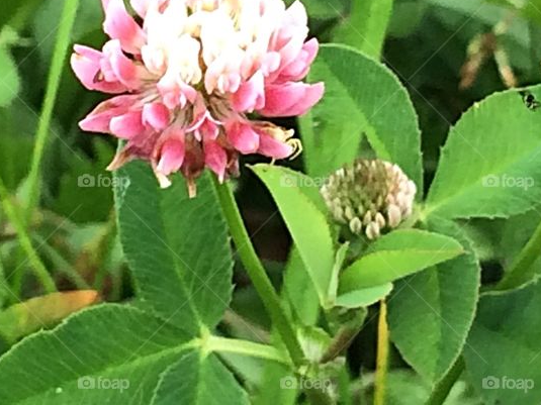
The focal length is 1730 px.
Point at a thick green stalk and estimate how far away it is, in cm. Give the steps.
Pixel: (260, 275)
Endpoints: (217, 186), (300, 364)
Apparent size = sqrt((300 - 217)^2 + (364 - 186)^2) = 196 px
Actual size: about 1.8 cm
Distance = focal length * actual size / apparent size = 1730 * 1.8 / 196 = 15.9 cm
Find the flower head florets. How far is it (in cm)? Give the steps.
Pixel: (200, 68)
Endpoints: (81, 120), (307, 29)
Apparent size = sqrt((307 - 81)^2 + (120 - 29)^2) = 244 px
Actual size: about 2.0 cm
Distance = focal length * actual size / apparent size = 1730 * 2.0 / 244 = 14.2 cm
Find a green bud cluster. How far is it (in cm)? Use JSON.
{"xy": [369, 196], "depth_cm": 16.2}
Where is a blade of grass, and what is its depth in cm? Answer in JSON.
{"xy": [57, 64], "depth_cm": 18.7}
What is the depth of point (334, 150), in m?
0.178
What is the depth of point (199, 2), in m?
0.142
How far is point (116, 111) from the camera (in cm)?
14.2
